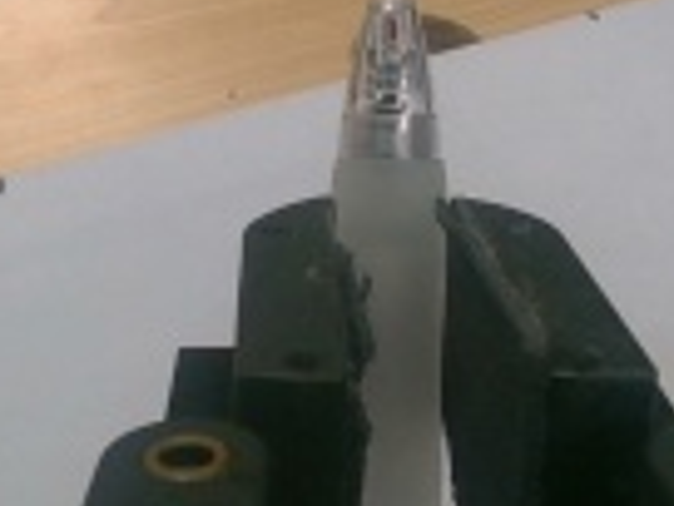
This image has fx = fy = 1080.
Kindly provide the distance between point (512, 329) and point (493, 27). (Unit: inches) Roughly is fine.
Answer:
approximately 12 inches
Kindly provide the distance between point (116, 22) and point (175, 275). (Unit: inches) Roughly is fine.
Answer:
approximately 5 inches
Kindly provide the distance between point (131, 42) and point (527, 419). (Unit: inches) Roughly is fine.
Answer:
approximately 12 inches
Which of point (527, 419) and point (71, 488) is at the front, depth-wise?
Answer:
point (527, 419)
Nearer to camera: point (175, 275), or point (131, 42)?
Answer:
point (175, 275)
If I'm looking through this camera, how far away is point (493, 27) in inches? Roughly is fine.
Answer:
approximately 15 inches
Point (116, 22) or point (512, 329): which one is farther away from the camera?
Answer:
point (116, 22)
